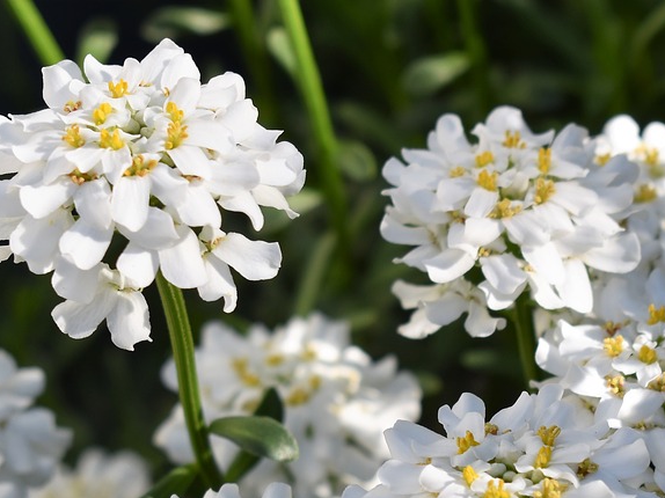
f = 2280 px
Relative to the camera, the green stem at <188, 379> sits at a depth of 30.2cm.
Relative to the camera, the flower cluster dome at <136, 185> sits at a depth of 27.2cm.
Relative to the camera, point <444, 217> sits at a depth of 29.8cm.
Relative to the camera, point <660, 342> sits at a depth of 29.5cm.
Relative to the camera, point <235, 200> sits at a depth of 28.0cm.
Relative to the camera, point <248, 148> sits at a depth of 28.2cm.
